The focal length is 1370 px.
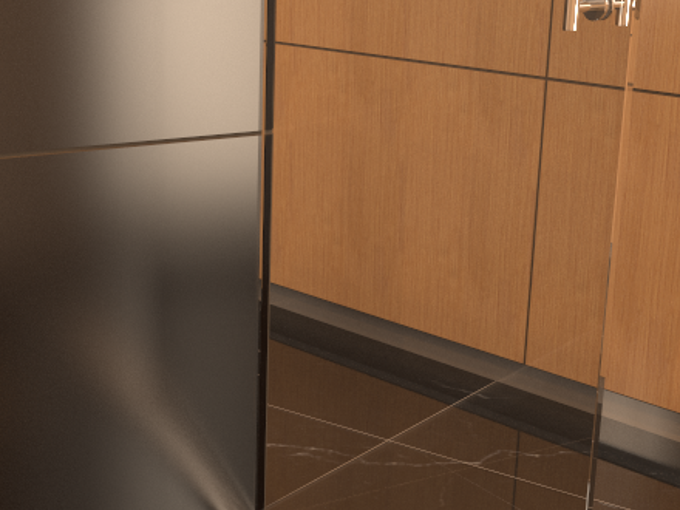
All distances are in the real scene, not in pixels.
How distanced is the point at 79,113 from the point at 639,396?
1.87 m

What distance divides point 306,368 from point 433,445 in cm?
36

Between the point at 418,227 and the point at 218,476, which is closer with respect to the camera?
the point at 418,227

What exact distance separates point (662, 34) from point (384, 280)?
1.29 meters

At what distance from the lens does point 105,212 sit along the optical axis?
107 inches

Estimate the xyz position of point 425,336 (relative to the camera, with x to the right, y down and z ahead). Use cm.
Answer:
(16, 16, 264)

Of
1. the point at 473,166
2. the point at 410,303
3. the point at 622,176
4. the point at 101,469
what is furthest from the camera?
the point at 101,469

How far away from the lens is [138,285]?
2.80 meters

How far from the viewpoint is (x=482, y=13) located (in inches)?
95.3

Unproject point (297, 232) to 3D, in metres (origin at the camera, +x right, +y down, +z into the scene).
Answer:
(-0.09, -0.05, 2.85)

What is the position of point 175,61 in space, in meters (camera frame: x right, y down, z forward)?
(-0.33, -0.39, 2.73)

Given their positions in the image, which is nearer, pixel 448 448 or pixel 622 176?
pixel 622 176

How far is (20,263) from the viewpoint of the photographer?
8.66 feet

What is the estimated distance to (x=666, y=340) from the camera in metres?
3.70

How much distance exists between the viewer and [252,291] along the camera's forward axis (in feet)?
9.74

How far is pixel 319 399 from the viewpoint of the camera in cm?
288

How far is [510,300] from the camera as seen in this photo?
8.13ft

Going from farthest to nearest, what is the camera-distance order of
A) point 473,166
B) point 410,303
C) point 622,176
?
point 410,303
point 473,166
point 622,176

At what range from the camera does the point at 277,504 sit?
9.97ft

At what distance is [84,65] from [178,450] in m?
0.87

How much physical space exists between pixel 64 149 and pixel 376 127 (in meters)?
0.61

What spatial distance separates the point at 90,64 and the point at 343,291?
0.68 meters

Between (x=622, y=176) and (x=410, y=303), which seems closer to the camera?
(x=622, y=176)
